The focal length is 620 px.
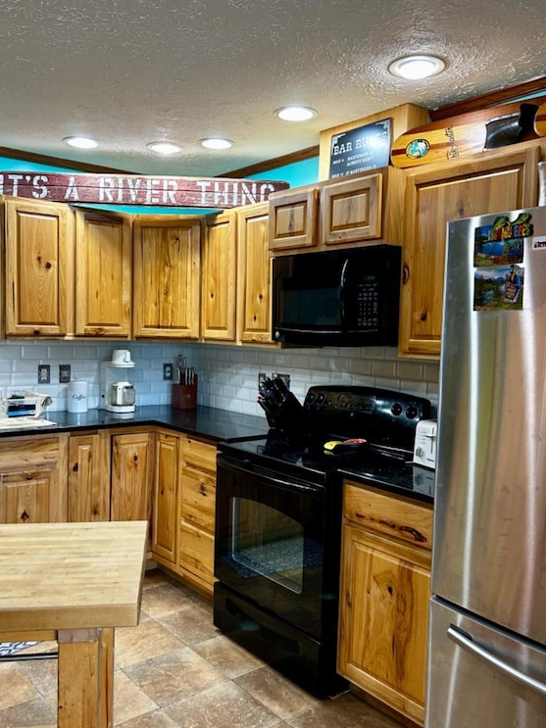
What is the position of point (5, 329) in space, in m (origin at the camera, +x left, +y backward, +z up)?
(1.42, -3.30, 0.18)

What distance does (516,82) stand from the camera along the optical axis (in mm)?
2377

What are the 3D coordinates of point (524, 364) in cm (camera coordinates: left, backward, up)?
(-66, -160, 0)

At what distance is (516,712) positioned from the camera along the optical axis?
1.63 m

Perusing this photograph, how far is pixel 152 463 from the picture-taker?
11.7 ft

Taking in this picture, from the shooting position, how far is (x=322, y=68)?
90.0 inches

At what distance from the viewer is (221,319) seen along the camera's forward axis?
350cm

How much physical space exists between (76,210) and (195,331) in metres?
0.95

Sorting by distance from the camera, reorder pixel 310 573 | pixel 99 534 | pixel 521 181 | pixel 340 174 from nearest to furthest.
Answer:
1. pixel 99 534
2. pixel 521 181
3. pixel 310 573
4. pixel 340 174

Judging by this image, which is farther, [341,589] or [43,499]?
[43,499]

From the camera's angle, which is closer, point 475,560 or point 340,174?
point 475,560

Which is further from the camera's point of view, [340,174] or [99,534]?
[340,174]

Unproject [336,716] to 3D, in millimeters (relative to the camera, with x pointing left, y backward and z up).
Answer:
(-244, -2355, -1354)

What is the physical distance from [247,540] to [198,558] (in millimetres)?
543

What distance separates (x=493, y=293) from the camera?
1.69 m

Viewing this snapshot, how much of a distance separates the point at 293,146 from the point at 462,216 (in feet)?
4.54

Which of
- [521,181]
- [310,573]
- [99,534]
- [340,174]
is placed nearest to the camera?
[99,534]

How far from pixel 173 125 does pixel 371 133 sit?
95 centimetres

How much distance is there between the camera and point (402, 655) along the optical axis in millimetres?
2166

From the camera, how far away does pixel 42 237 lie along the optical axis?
11.1ft

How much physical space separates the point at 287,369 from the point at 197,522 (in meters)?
0.98

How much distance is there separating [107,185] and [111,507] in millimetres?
1789

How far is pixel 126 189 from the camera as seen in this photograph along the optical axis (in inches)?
135
